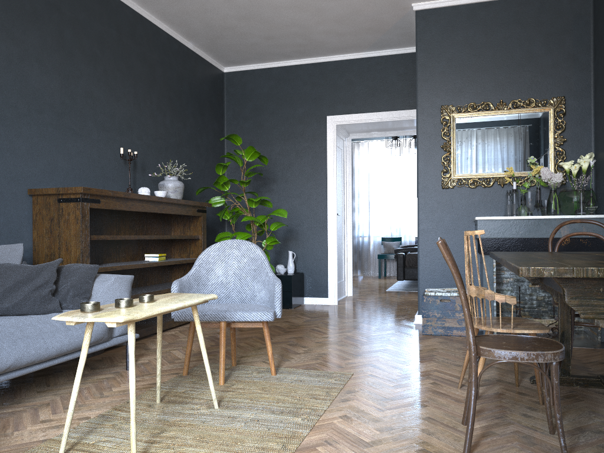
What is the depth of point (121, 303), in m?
2.11
